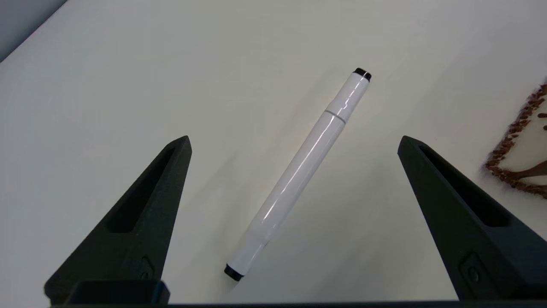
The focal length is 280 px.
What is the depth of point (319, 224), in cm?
17.8
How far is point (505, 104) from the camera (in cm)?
18.3
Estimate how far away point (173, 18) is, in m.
0.21
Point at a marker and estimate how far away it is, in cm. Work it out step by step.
Position in the image: (325, 131)
Endpoints: (231, 277), (365, 71)
Size in pixels = sqrt((365 - 231)^2 + (277 - 71)^2) = 246 px
True size ≈ 15.4 cm
Distance from the camera = focal length * true size / size in pixels = 280 * 15.4 / 246 = 17.5 cm
